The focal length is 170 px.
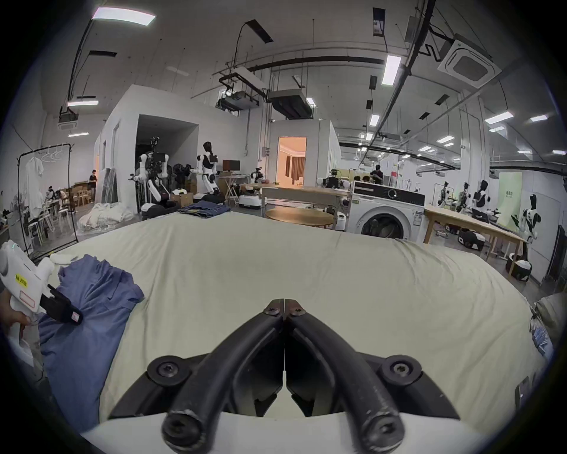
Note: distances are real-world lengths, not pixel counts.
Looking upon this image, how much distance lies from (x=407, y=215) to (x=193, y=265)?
4.411 ft

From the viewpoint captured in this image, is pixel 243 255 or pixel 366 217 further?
pixel 366 217

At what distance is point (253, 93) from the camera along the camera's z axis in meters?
4.876

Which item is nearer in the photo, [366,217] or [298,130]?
[366,217]

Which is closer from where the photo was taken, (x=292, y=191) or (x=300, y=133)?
(x=292, y=191)

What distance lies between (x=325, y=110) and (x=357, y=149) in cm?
252.3

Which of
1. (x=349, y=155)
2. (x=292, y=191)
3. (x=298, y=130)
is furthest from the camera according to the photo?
(x=349, y=155)

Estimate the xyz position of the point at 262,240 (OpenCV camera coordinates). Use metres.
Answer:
(-0.084, 0.051, 0.658)

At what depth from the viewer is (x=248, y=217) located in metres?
0.996

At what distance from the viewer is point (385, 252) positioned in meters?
0.602

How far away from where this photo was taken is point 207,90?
4.163 metres

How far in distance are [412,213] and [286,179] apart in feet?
21.097

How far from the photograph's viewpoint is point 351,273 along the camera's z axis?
0.451m

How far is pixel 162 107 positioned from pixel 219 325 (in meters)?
5.046

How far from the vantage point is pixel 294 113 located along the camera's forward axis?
513.4 centimetres

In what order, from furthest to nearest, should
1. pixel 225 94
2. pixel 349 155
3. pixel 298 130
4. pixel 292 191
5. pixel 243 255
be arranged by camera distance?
pixel 349 155
pixel 298 130
pixel 225 94
pixel 292 191
pixel 243 255

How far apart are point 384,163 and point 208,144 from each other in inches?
274.75

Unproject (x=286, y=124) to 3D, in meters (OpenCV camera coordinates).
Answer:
(0.126, -3.994, 5.792)

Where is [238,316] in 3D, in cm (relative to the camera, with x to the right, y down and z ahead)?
(-8.5, 16.9, 28.2)

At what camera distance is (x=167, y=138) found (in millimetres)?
4419

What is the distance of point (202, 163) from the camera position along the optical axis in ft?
10.811

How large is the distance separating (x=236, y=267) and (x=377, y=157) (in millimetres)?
8299

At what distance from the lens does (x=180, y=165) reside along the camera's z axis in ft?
13.444
